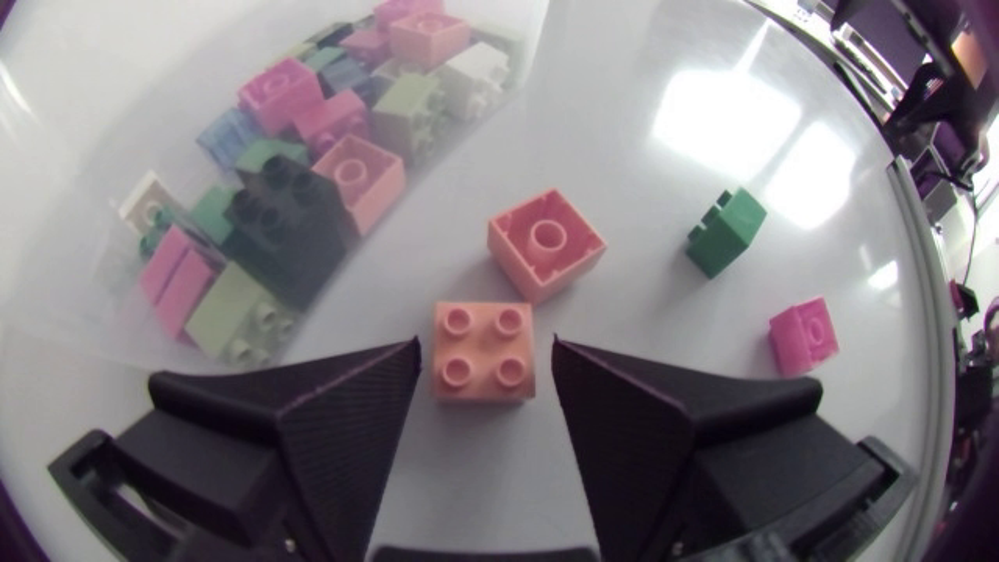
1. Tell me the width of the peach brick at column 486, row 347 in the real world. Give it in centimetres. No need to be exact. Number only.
3
